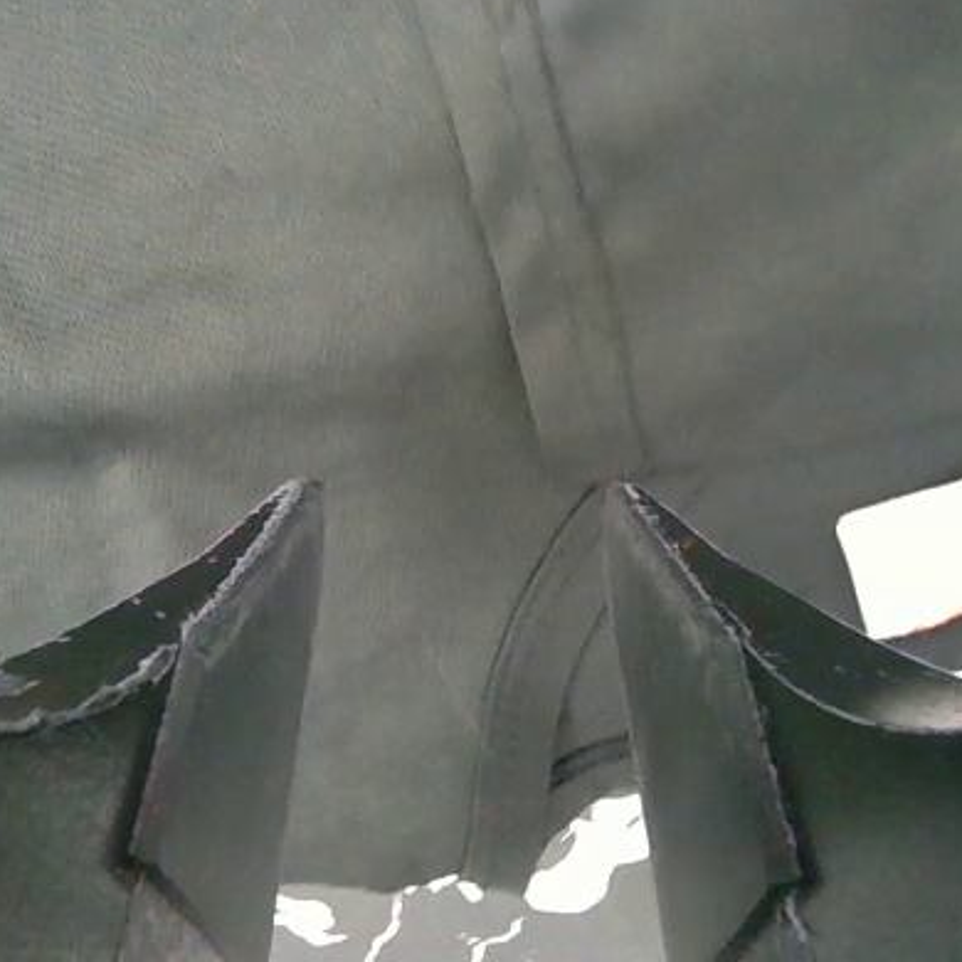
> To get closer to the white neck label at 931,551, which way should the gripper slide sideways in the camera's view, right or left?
Right.
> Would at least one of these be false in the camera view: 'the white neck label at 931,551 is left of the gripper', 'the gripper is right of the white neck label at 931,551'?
Yes.
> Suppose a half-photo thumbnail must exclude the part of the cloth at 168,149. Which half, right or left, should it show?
Right.
